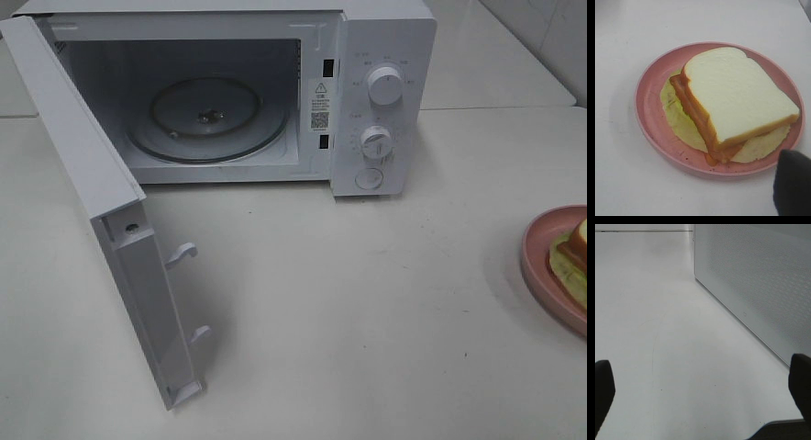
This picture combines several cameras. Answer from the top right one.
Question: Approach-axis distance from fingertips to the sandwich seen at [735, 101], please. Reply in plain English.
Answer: Along the gripper's pointing direction, the sandwich seen at [735, 101] lies ahead of the fingertips by 9.9 inches.

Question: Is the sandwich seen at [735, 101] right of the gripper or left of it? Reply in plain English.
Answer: Relative to the gripper, the sandwich seen at [735, 101] is on the right.

